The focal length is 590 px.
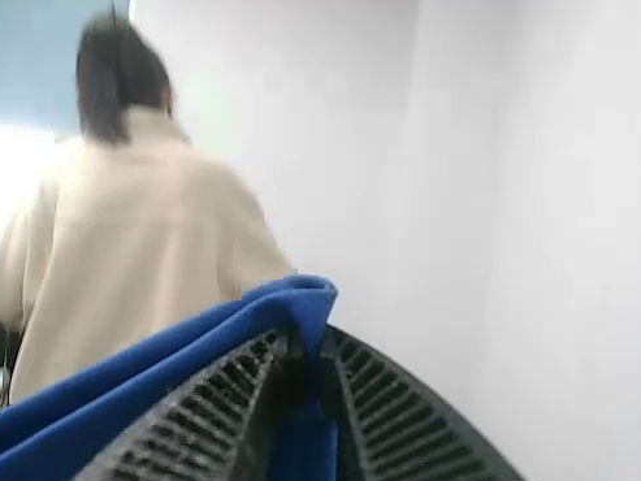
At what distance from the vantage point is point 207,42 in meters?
1.398

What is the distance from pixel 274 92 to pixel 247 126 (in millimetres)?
102

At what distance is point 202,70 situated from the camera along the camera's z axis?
139.6 cm

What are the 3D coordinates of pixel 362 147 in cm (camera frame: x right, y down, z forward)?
(9.6, -21.4, 135.1)

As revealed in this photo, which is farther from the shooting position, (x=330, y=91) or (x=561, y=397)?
(x=330, y=91)

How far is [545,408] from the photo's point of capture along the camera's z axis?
84.3 cm

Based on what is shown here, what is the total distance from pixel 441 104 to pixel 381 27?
270 millimetres

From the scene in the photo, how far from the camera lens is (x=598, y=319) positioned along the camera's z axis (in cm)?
75.1

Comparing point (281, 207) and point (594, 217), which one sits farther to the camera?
point (281, 207)

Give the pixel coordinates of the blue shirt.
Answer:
(302, 302)

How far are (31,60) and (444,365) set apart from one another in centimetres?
132.3

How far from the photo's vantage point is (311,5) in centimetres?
137.8

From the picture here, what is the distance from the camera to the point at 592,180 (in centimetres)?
79.4

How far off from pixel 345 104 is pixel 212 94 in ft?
1.027

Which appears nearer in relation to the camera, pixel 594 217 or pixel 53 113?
pixel 594 217

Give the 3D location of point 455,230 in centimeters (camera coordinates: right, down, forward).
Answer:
(26.3, -1.9, 114.1)

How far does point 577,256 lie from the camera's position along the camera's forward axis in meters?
0.807

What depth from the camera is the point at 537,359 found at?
34.39 inches
